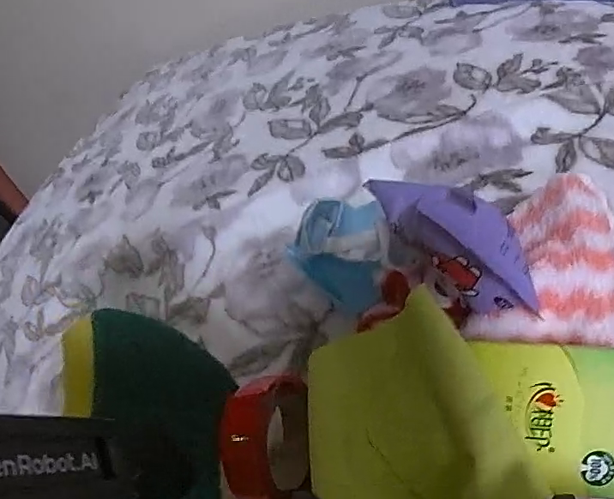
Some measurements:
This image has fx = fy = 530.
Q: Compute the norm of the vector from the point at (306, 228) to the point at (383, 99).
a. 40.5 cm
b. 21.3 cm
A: b
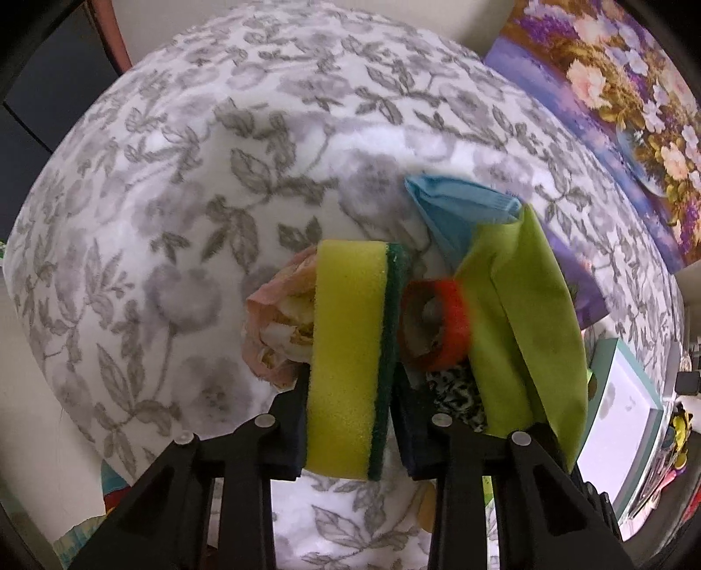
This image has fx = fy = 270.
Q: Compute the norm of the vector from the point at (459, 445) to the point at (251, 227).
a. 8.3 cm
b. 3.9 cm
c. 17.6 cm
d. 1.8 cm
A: c
